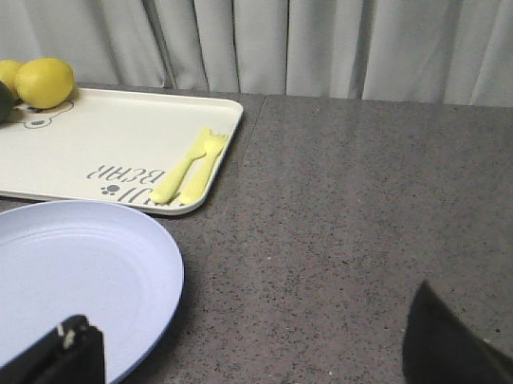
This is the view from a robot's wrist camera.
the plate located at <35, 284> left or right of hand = Left.
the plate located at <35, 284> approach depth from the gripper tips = 25.3 centimeters.
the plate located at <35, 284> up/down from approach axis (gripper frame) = Down 12.2 centimeters.
